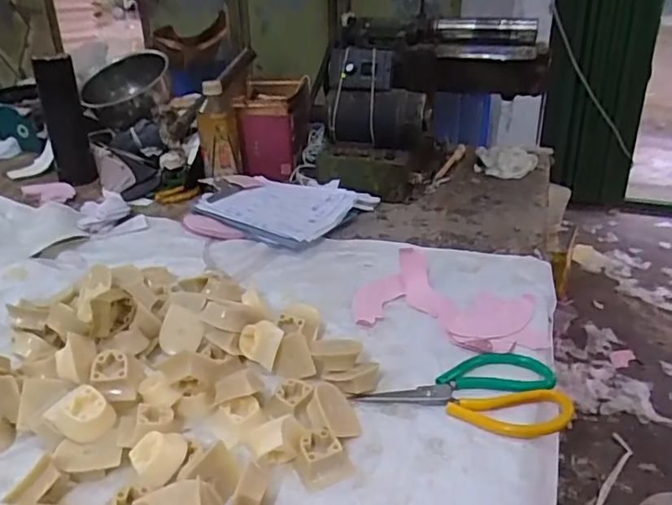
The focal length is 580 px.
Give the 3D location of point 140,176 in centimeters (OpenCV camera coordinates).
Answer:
(-34.5, -13.4, 101.5)

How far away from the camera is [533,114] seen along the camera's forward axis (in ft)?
8.51

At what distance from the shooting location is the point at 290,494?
17.16 inches

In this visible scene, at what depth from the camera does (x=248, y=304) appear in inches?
24.35

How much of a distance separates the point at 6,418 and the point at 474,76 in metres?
0.79

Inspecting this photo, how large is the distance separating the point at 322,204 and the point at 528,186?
357mm

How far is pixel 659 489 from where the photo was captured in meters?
1.25

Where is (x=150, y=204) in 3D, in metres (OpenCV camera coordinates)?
(-0.303, -0.079, 0.940)

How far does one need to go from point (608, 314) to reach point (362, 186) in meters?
1.29

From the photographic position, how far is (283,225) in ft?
2.65

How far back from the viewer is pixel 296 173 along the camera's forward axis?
1.01 meters

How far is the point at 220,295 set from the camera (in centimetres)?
63.5

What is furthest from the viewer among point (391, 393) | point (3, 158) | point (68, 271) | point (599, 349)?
point (599, 349)

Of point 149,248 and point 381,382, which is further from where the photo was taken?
point 149,248

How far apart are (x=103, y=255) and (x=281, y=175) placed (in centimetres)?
34.4

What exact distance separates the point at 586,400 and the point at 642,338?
42.7cm

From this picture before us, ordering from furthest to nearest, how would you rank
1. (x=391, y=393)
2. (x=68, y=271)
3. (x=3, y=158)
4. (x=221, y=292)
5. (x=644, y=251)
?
(x=644, y=251) > (x=3, y=158) > (x=68, y=271) > (x=221, y=292) > (x=391, y=393)

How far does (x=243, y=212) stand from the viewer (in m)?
0.84

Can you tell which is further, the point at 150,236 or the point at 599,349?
the point at 599,349

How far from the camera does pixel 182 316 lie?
58.8 cm

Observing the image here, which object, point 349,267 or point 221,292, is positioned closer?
point 221,292

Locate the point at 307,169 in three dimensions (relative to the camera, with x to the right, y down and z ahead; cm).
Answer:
(-5.1, -14.7, 101.3)

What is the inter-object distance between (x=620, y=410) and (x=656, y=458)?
0.15 meters
